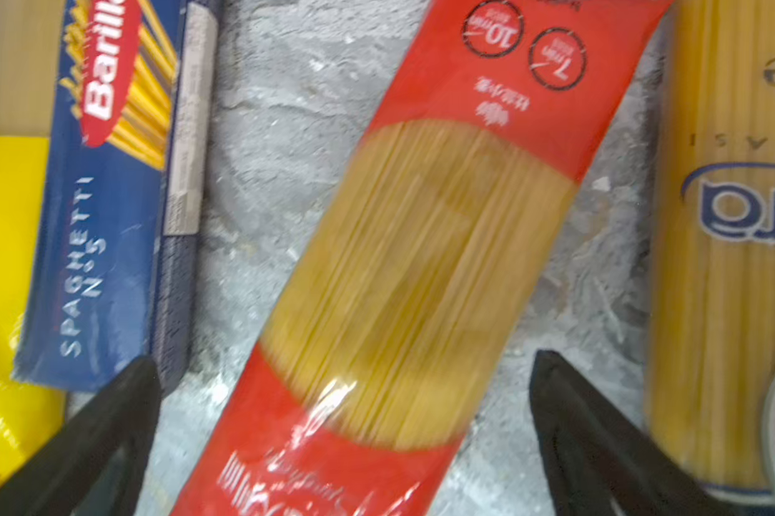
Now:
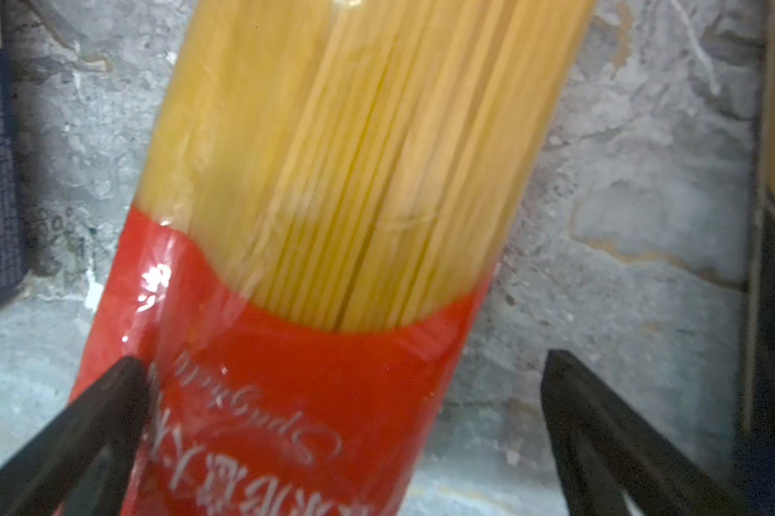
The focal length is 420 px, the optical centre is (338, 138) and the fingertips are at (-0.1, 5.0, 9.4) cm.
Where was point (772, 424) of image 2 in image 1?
out of view
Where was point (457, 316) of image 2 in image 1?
[439, 453]
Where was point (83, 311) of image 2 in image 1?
[212, 403]
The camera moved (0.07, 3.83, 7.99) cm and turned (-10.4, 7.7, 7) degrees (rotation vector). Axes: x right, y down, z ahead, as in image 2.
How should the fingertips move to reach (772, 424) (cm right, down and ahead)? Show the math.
Same point in image 1: out of view, so can't triangulate
Depth ≈ 8.6 cm
Right of the camera ≈ 8.9 cm
Down from the camera ≈ 5.5 cm
From the fingertips = (right, down, depth) − fingertips = (8.9, 5.5, 8.6) − (-0.1, 5.0, 9.4) = (9.0, 0.5, -0.8) cm
Between the fingers? no
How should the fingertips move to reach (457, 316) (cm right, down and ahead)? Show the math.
Same point in image 1: (439, 453)
Lens distortion: small
Without the rotation = (439, 453) rotated by (10.4, -7.7, -7) degrees = (402, 332)
Parallax in x = 402 − 457 = -55 px
Pixels from centre = 402 − 338 = 64 px
Depth = (focal length × move right − pixels from centre × move ahead) / parallax = (420 × 0.07 − 64 × 7.99) / (-55) = (29.4 − 511.36) / (-55) = -481.96 / (-55) = 8.8 cm
Right of the camera ≈ 2.5 cm
Down from the camera ≈ 3.5 cm
From the fingertips = (right, down, depth) − fingertips = (2.5, 3.5, 8.8) − (-0.1, 5.0, 9.4) = (2.6, -1.5, -0.6) cm
Between the fingers? maybe
